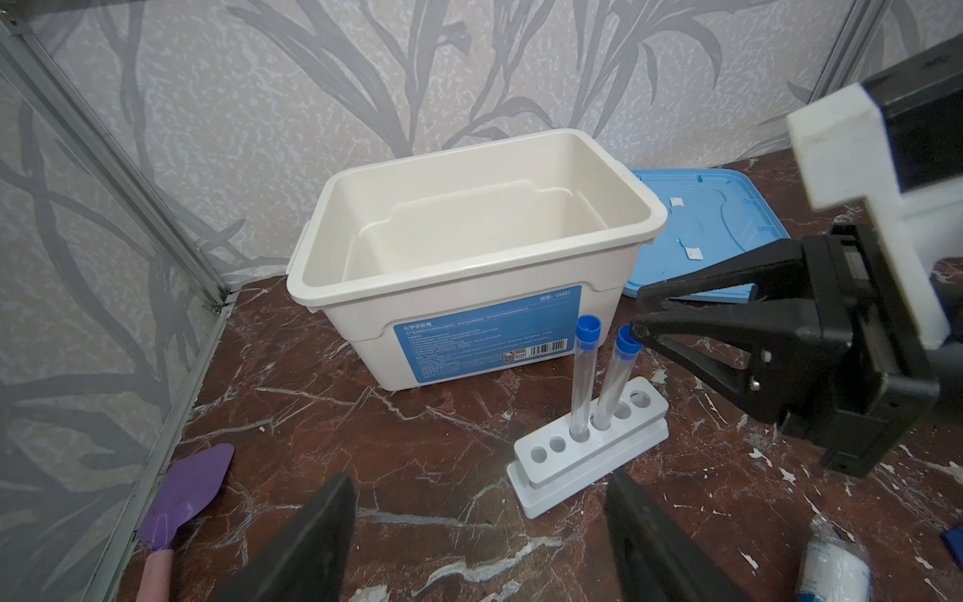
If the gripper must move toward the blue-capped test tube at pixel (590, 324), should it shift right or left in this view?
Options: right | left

right

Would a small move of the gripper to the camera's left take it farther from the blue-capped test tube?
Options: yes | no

yes

